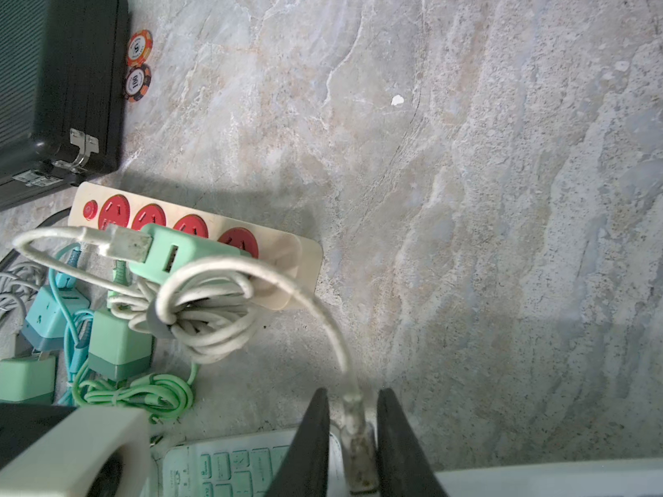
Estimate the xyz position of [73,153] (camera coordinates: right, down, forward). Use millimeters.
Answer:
(-236, -81, 271)

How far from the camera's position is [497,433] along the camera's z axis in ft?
0.467

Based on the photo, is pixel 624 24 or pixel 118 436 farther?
pixel 624 24

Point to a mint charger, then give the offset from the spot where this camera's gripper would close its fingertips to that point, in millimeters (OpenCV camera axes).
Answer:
(176, 254), offset (-84, -47, 50)

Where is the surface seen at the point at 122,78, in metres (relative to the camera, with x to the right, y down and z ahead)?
(-0.226, -0.172, 0.316)

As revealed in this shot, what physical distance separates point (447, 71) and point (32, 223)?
0.479 m

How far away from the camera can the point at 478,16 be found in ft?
0.590

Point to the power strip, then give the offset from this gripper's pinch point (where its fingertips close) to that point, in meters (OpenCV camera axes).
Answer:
(297, 257), offset (-0.027, -0.045, 0.079)

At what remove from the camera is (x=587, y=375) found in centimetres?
13.1

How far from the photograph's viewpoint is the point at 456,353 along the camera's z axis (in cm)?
15.6

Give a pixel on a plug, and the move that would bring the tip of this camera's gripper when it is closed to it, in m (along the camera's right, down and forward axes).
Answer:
(357,447), offset (0.001, 0.001, -0.018)

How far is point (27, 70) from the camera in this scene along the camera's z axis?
27.2 centimetres

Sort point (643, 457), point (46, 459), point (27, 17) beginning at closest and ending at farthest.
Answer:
point (46, 459) → point (643, 457) → point (27, 17)

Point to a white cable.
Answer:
(323, 319)

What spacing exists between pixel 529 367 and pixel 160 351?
0.888 feet

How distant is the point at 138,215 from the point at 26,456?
0.624 feet

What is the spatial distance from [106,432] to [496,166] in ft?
0.678

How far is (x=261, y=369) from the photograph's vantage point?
205 millimetres

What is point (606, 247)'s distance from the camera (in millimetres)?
136

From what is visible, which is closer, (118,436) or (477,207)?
(118,436)

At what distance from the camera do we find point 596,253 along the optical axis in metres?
0.137
